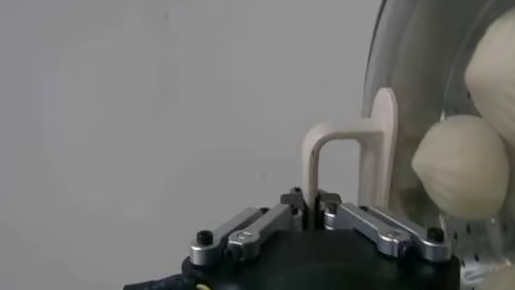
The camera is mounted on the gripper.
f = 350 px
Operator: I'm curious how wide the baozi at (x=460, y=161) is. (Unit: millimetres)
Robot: 60
